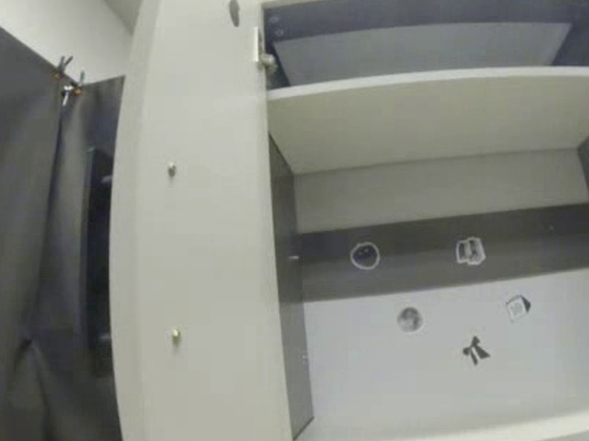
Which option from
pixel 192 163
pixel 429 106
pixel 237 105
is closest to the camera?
pixel 192 163

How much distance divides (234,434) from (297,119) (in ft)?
1.690

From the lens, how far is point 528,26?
731 mm

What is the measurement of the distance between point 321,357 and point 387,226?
269mm

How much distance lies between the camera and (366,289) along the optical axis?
2.401ft

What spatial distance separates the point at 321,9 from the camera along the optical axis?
28.49 inches

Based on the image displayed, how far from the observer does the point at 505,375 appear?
0.642 metres

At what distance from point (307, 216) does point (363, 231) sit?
3.98 inches

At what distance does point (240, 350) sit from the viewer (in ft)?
1.149

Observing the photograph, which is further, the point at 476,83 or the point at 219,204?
the point at 476,83

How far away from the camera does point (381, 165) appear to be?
801 mm

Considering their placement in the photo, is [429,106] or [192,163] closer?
[192,163]

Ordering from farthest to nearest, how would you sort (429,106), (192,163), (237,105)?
(429,106), (237,105), (192,163)

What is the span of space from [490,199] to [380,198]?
194 millimetres

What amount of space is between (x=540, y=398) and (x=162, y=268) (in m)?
0.674

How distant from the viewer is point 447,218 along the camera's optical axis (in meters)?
0.745

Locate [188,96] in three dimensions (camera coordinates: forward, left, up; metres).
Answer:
(0.317, 0.077, 0.103)

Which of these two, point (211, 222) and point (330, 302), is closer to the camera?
point (211, 222)

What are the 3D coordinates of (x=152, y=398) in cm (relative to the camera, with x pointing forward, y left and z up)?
(19.8, 7.0, -9.6)

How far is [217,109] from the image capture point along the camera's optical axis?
385 mm

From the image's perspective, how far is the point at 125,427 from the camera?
0.609ft

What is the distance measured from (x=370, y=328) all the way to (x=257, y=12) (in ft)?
1.970

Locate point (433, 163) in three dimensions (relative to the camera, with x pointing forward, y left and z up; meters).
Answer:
(0.783, -0.245, 0.117)
